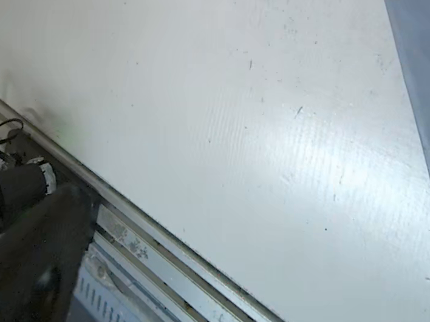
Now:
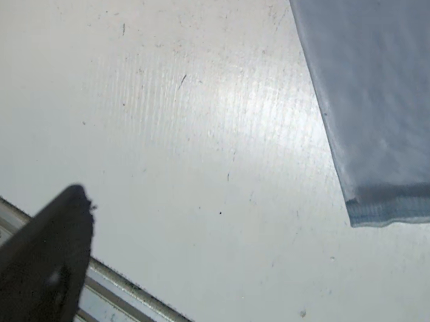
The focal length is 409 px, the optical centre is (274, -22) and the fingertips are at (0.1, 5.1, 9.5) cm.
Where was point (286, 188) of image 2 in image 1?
[387, 211]
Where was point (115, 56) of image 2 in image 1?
[240, 86]
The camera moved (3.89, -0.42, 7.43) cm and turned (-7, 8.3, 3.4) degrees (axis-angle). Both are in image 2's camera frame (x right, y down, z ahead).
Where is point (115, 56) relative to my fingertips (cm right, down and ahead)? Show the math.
In image 1: (240, 86)
Lens distortion: small
Without the rotation = (240, 86) rotated by (7, -8.3, -3.4) degrees = (186, 39)
Shift in x = 186 - 115 = 71 px
Pixels from centre = 186 - 274 = -88 px
Depth = (focal length * move right - pixels from centre * move ahead) / shift = (409 * 3.89 - (-88) * 7.43) / 71 = (1591.01 - (-653.84)) / 71 = 2244.85 / 71 = 31.6 cm
Right of the camera ≈ -12.3 cm
Down from the camera ≈ 5.6 cm
Offset = (right, down, depth) - fingertips = (-12.3, 5.6, 31.6) - (0.1, 5.1, 9.5) = (-12.4, 0.5, 22.1) cm
Would the fingertips close on that exact spot? no
